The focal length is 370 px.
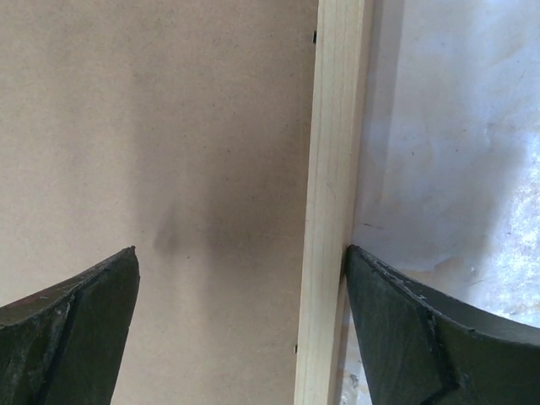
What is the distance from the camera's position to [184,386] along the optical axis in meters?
0.216

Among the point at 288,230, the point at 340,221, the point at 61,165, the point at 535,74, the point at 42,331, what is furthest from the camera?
the point at 61,165

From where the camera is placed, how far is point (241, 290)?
0.183 m

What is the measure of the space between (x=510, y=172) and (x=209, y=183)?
0.120 meters

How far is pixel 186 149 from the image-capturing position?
0.570 feet

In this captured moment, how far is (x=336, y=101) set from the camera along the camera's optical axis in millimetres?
138

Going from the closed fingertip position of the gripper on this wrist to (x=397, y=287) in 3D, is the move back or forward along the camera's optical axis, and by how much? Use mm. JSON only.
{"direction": "back", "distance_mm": 46}

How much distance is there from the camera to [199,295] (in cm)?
19.2

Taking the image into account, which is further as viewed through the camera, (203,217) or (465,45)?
(203,217)

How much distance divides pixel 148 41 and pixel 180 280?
0.120 meters

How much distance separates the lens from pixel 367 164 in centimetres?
14.3

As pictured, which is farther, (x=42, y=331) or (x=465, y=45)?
(x=465, y=45)

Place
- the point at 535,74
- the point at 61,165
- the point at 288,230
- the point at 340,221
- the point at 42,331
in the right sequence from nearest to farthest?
the point at 42,331 → the point at 535,74 → the point at 340,221 → the point at 288,230 → the point at 61,165

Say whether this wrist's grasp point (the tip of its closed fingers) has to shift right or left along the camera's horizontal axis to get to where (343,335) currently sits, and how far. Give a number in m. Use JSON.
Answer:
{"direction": "right", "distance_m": 0.044}

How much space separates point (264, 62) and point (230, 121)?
30mm

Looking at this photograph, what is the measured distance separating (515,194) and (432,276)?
4.0 centimetres

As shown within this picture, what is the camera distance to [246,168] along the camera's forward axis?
0.167m

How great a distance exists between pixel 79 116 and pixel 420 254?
178 millimetres

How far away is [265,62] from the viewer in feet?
0.498

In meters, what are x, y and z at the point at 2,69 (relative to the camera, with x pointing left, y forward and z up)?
(0.151, 0.197, 0.075)

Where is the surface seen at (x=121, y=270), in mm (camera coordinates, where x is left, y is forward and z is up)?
(51, 123, -23)

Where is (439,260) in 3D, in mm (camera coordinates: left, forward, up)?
(-63, 140, -22)

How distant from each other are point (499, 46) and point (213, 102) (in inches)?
4.28

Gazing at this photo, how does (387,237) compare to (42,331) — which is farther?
(387,237)

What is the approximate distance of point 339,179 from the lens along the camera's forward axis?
0.474ft

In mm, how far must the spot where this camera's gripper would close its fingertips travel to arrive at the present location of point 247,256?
29

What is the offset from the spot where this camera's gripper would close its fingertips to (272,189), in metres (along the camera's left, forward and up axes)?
(-0.013, 0.017, 0.027)
